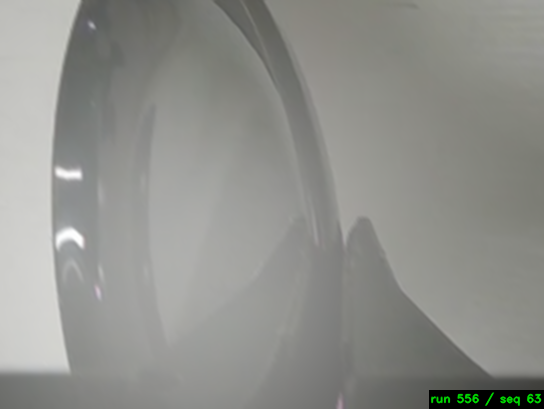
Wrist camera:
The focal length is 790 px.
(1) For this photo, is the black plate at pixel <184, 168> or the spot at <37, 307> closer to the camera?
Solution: black plate at pixel <184, 168>
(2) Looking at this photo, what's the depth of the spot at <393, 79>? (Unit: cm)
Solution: 22.5
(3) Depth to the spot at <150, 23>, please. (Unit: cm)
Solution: 20.8
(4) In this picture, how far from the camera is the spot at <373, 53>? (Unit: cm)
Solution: 22.4
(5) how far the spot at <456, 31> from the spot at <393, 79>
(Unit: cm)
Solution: 2.4
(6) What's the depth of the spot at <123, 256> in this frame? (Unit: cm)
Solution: 22.4
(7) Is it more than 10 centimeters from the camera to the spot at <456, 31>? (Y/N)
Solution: Y
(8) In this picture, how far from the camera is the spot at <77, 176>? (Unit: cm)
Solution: 23.5
